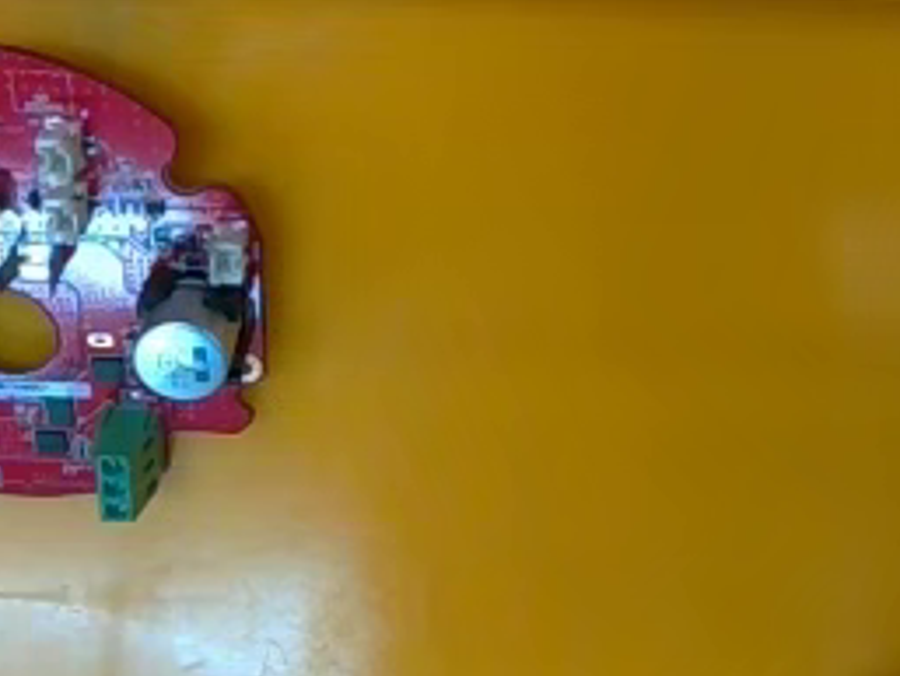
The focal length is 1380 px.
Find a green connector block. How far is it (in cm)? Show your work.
Pixel: (127, 450)
Edge pixels: (129, 404), (129, 520)
Size in pixels = 520 − 404 = 116 px
Physical size ≈ 2.0 cm
Depth = focal length × physical size ÷ size in pixels = 1380 × 2.0 ÷ 116 = 23.8 cm
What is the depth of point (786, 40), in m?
0.235
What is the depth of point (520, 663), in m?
0.281
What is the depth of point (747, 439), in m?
0.264
